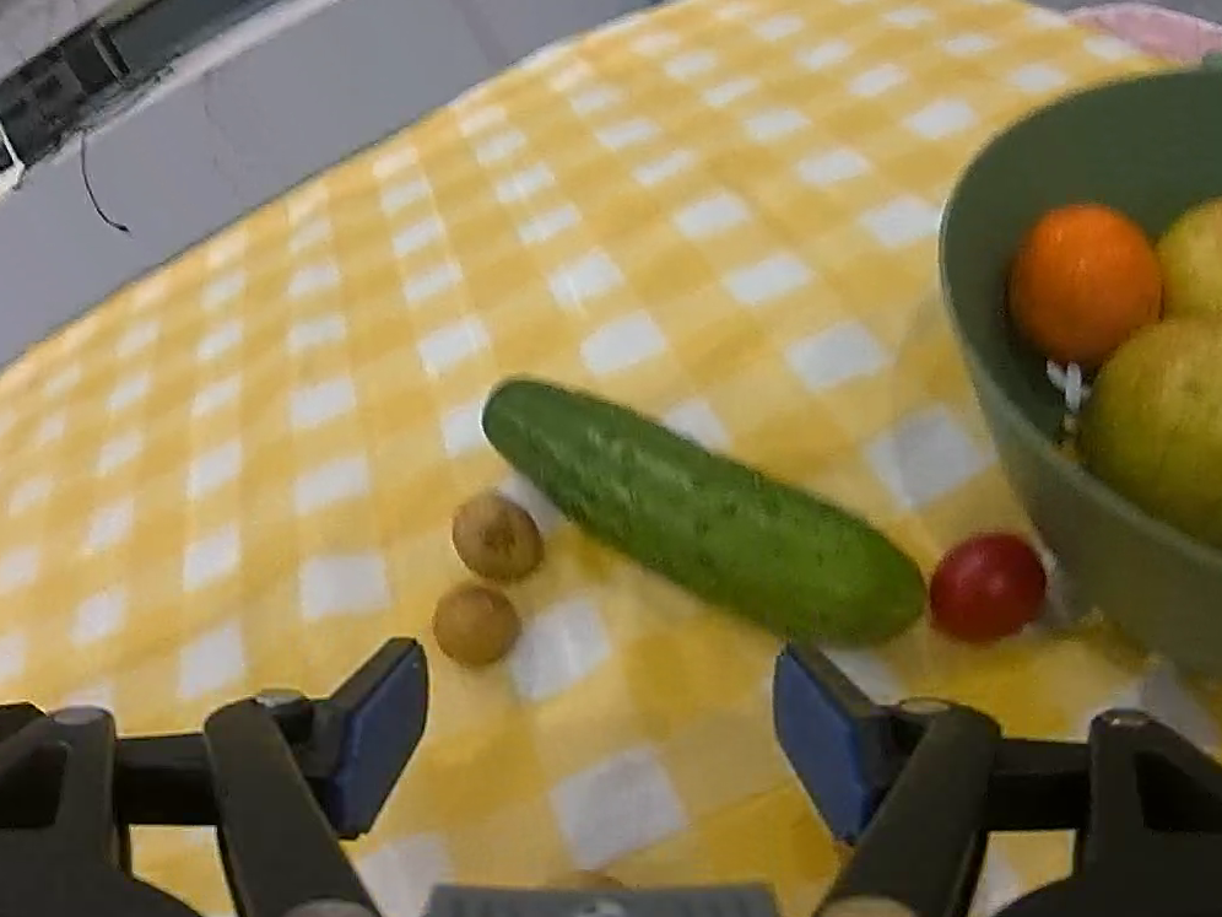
If the cherry tomato at <985, 587> tows the cucumber behind it, which way is the pair heading in the image, left or right? Answer: Right.
To find the cherry tomato at <985, 587> in a copy of this photo rotated 180 degrees, should you look on the right or left? Answer: Left.
